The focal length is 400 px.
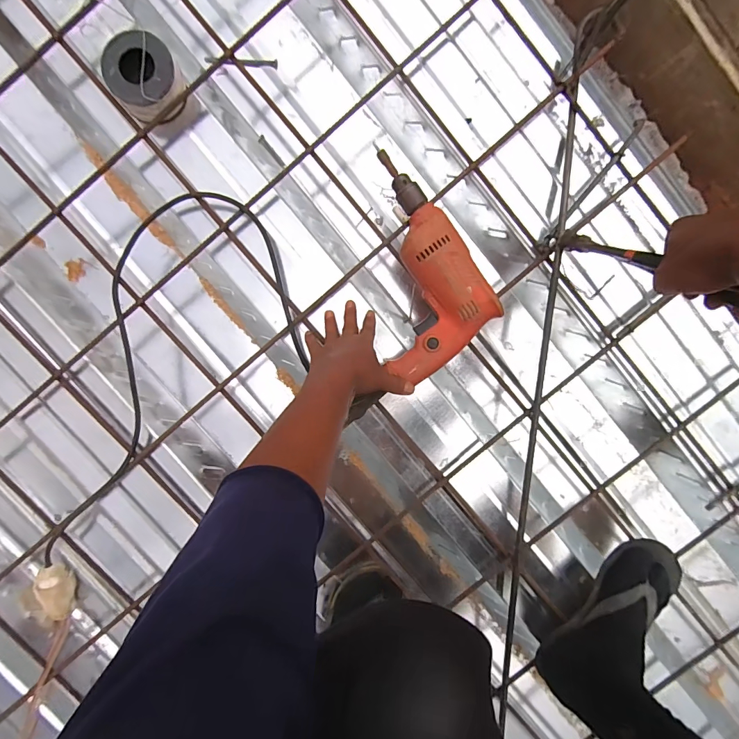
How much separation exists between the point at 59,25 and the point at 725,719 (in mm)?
1417

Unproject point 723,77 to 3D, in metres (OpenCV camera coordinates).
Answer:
(0.445, -0.368, 0.501)

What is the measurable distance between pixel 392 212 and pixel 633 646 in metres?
0.68

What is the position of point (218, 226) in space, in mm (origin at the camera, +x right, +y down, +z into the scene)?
(-202, -191, 532)

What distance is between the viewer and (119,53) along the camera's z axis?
0.47 meters

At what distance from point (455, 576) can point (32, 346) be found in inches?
28.46

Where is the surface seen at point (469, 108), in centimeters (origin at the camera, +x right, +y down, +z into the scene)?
(13.3, -34.6, 52.8)

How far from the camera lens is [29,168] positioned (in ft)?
1.88

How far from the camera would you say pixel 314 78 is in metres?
0.59

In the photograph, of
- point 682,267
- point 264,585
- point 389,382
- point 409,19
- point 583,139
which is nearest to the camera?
point 264,585

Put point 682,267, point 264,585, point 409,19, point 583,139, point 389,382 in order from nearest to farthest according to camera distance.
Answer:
point 264,585 < point 682,267 < point 389,382 < point 409,19 < point 583,139

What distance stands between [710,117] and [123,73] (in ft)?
2.49

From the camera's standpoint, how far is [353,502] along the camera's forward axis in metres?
0.63

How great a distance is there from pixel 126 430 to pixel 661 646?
0.90m

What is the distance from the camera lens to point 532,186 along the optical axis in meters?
0.56

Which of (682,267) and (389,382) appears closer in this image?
(682,267)

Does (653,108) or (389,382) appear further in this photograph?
(653,108)

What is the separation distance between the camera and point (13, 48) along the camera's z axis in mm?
571

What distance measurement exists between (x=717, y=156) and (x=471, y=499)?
603 millimetres

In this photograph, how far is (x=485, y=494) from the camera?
0.60m

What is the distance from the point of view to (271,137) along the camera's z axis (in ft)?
2.08

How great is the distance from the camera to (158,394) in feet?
2.10

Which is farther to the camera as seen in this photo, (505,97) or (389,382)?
(505,97)
